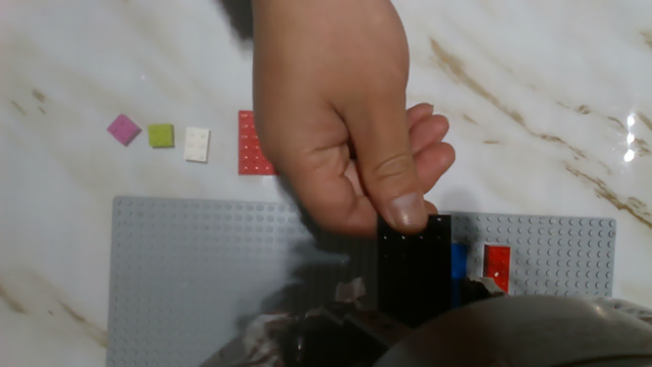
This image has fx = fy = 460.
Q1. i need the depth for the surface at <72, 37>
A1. 0.338m

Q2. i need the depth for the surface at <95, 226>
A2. 0.341m

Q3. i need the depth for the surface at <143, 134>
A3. 0.342m

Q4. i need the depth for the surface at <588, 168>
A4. 0.359m

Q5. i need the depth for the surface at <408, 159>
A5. 0.196m

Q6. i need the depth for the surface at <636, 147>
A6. 0.361m

